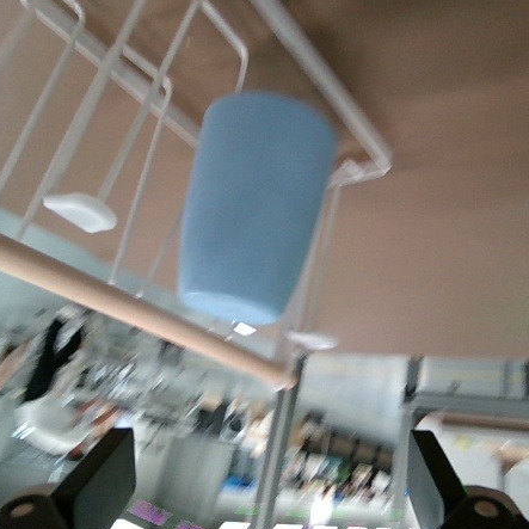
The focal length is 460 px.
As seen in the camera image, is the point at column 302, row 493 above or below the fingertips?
In the camera image, the point at column 302, row 493 is below the fingertips.

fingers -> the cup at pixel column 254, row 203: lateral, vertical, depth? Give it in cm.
The TCP reaches the cup at pixel column 254, row 203 after a tool-frame translation of 1.3 cm left, 8.5 cm up and 6.1 cm forward.

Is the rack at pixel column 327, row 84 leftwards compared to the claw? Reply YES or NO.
NO

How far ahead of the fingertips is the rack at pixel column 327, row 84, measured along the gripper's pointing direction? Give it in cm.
In the pointing direction, the distance still to close between the jaws and the rack at pixel column 327, row 84 is 14.0 cm.

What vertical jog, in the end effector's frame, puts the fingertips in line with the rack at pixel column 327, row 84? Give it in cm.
Looking through the wrist camera, the vertical separation between the gripper's forward line and the rack at pixel column 327, row 84 is 16.2 cm up.

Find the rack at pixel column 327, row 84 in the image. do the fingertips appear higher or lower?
The fingertips are lower in the image.

